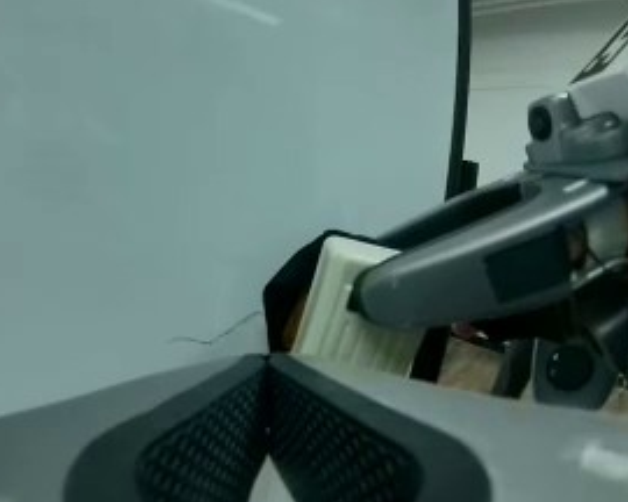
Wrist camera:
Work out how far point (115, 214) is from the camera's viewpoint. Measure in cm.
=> 13.1
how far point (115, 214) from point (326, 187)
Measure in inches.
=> 4.8
